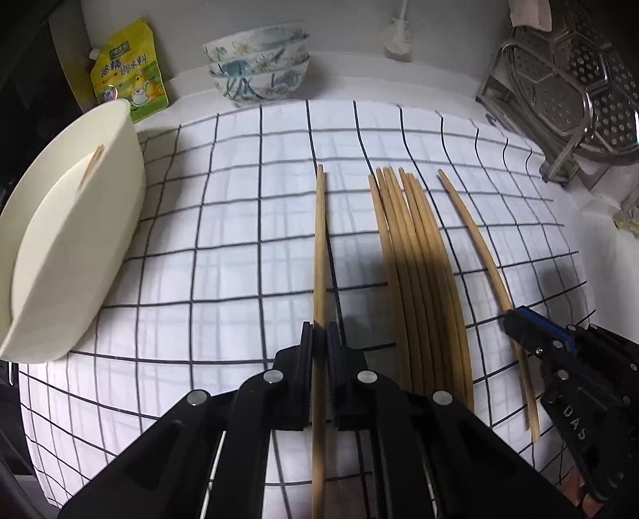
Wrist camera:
[request] Seen from the camera, which is farther off, the spot at (181,83) or the spot at (270,189)?
a: the spot at (270,189)
b: the spot at (181,83)
[reply] b
[request] i need the depth for the spot at (295,315)
a: 14.2 centimetres
b: 8.5 centimetres
[reply] a
[request] How far away from the viewer does the spot at (315,443) sit?
a: 10.3 centimetres
b: 20.2 centimetres
c: 5.2 centimetres
[reply] a
[request] How far does the camera sit from the spot at (293,456)?
a: 5.9 centimetres
b: 10.6 centimetres
[reply] b
[request] Tell me the distance from the camera to the spot at (376,121).
a: 14.1 centimetres
b: 20.6 centimetres
c: 6.6 centimetres
d: 9.6 centimetres
[reply] b
[request] Tell me how far into the scene the spot at (370,252) sits, measured from the camera.
a: 8.0 centimetres
b: 4.0 centimetres
c: 16.1 centimetres
[reply] c
[request] Between the spot at (376,121) and the spot at (315,443), what's the distance?
a: 26.3 centimetres
b: 13.1 centimetres
[reply] a
